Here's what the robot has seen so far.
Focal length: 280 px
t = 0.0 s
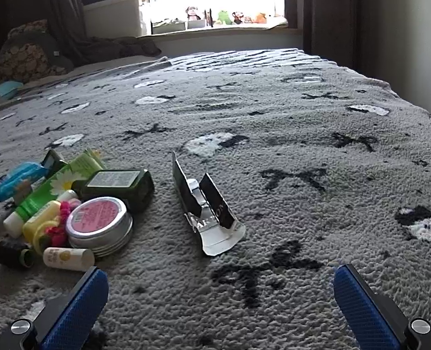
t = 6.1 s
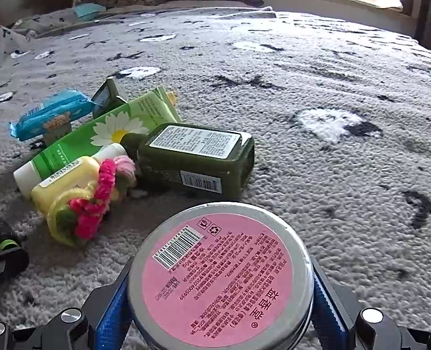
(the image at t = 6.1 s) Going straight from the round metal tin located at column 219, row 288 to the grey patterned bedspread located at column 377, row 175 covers 0.19 m.
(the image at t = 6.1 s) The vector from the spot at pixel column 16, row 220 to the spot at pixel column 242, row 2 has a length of 1.57 m.
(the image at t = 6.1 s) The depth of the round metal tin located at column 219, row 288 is 0.08 m.
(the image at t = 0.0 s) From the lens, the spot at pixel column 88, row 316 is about 0.09 m away.
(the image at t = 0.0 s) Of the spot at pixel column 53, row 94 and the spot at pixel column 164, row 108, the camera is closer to the spot at pixel column 164, row 108.
